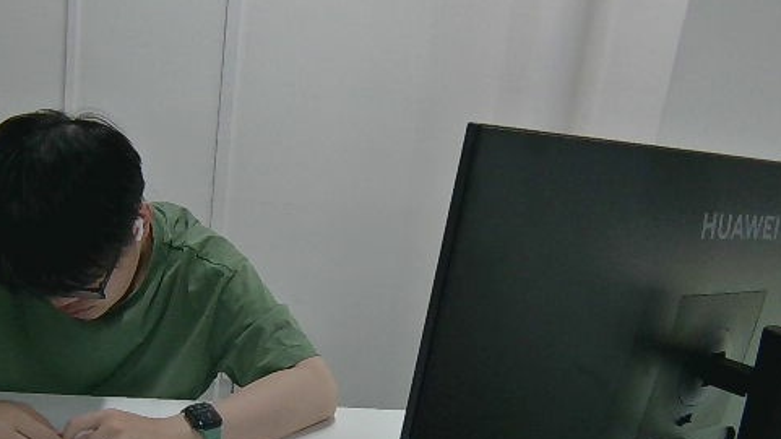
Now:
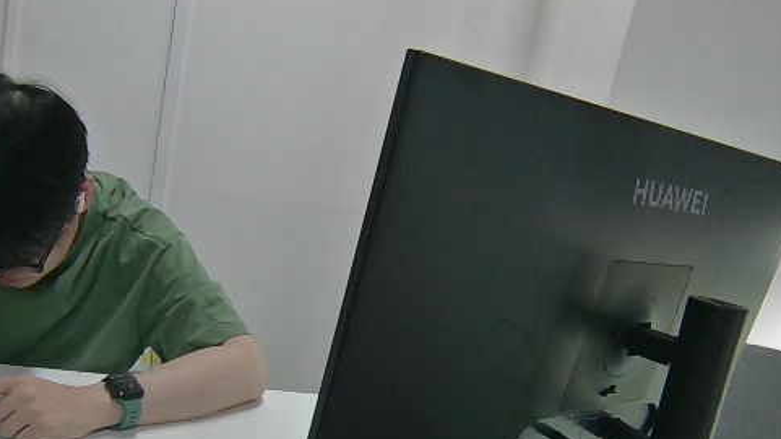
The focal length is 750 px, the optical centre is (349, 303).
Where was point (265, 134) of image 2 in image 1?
[320, 140]
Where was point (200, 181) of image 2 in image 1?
[259, 191]
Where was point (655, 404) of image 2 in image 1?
[733, 428]
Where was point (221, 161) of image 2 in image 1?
[278, 171]
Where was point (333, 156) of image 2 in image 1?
[388, 158]
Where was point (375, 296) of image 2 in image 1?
[448, 358]
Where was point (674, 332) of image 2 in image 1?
[750, 361]
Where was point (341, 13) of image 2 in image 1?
[389, 15]
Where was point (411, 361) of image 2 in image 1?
[486, 414]
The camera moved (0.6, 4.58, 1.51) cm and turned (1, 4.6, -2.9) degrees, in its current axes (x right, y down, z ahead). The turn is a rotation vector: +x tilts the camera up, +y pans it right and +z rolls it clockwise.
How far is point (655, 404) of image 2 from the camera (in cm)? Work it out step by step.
Match in image 1: (733, 428)
Lens distortion: small
Corrected for the turn = (733, 428) rotated by (-1, -4.6, 2.9) degrees = (654, 454)
Shift in y = 454 − 404 = 50 px
Pixels from centre = 454 − 303 = 151 px
Depth = (focal length × move down − pixels from centre × move ahead) ÷ shift = (750 × 4.58 − 151 × 1.51) ÷ 50 = (3435 − 228.01) ÷ 50 = 3206.99 ÷ 50 = 64.1 cm
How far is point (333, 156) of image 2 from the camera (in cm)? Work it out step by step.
Match in image 1: (388, 158)
Lens distortion: small
Corrected for the turn = (388, 158) rotated by (-1, -4.6, 2.9) degrees = (335, 172)
Shift in y = 172 − 156 = 16 px
Pixels from centre = 172 − 303 = -131 px
Depth = (focal length × move down − pixels from centre × move ahead) ÷ shift = (750 × 4.58 − (-131) × 1.51) ÷ 16 = (3435 − (-197.81)) ÷ 16 = 3632.81 ÷ 16 = 227.1 cm
